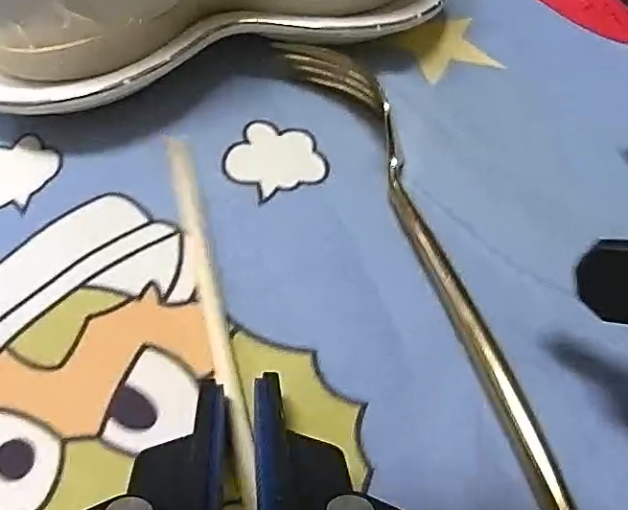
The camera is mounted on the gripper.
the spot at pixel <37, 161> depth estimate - 17.2 centimeters
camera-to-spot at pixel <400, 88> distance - 19.6 centimeters
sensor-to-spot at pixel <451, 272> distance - 15.0 centimeters
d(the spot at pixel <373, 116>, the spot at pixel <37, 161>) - 11.0 centimeters
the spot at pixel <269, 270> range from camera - 15.3 centimeters
